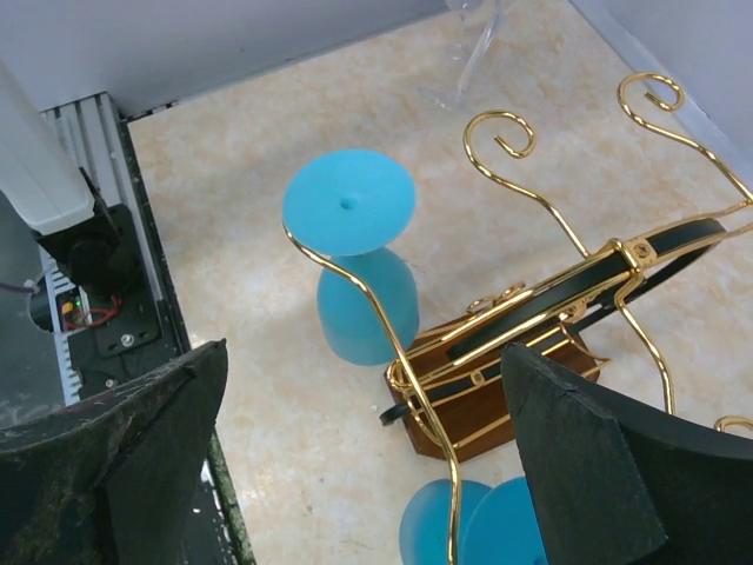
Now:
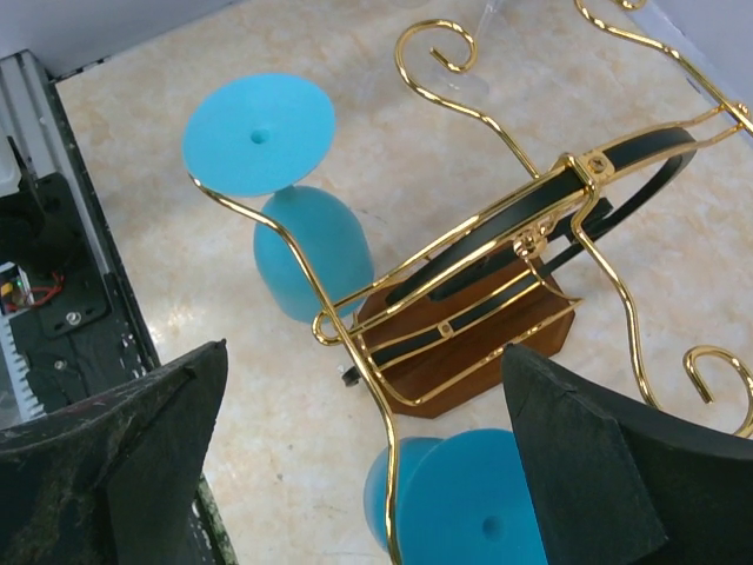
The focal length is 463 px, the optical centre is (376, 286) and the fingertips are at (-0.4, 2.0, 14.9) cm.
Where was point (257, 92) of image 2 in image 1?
[347, 166]
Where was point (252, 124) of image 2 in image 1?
[342, 192]
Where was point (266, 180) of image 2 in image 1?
[352, 242]
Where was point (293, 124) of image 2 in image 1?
[377, 195]
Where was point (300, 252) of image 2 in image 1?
[379, 306]
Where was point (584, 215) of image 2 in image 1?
[627, 292]
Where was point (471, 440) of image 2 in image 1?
[517, 488]
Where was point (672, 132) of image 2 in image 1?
[706, 223]
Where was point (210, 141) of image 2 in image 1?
[304, 204]
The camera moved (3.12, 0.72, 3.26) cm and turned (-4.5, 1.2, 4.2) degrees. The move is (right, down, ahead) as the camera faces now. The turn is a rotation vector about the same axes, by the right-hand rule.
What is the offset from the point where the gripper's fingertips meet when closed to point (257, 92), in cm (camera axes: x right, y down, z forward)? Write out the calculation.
Same point in image 1: (347, 166)
Lens distortion: small
Without the rotation = (347, 166) rotated by (4.5, -1.2, -4.2) degrees = (326, 129)
Parallax in x = 326 − 257 = 69 px
Pixels from centre = 326 − 376 = -50 px
Depth = (focal length × move right − pixels from centre × move ahead) ÷ parallax = (463 × 3.12 − (-50) × 3.26) ÷ 69 = (1444.56 − (-163)) ÷ 69 = 1607.56 ÷ 69 = 23.3 cm
Right of the camera = (x − centre x) × depth ÷ focal length = (257 − 376) × 23.3 ÷ 463 = -6.0 cm
Down from the camera = (y − centre y) × depth ÷ focal length = (92 − 286) × 23.3 ÷ 463 = -9.8 cm
From the fingertips = (right, down, depth) − fingertips = (-6.0, -9.8, 23.3) − (-0.4, 2.0, 14.9) = (-5.6, -11.8, 8.4) cm
Between the fingers? no
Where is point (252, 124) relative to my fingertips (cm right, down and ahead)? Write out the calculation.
Same point in image 1: (342, 192)
Lens distortion: small
Without the rotation = (342, 192) rotated by (4.5, -1.2, -4.2) degrees = (323, 156)
Parallax in x = 323 − 252 = 71 px
Pixels from centre = 323 − 376 = -53 px
Depth = (focal length × move right − pixels from centre × move ahead) ÷ parallax = (463 × 3.12 − (-53) × 3.26) ÷ 71 = (1444.56 − (-172.78)) ÷ 71 = 1617.34 ÷ 71 = 22.8 cm
Right of the camera = (x − centre x) × depth ÷ focal length = (252 − 376) × 22.8 ÷ 463 = -6.1 cm
Down from the camera = (y − centre y) × depth ÷ focal length = (124 − 286) × 22.8 ÷ 463 = -8.0 cm
From the fingertips = (right, down, depth) − fingertips = (-6.1, -8.0, 22.8) − (-0.4, 2.0, 14.9) = (-5.7, -10.0, 7.9) cm
Between the fingers? no
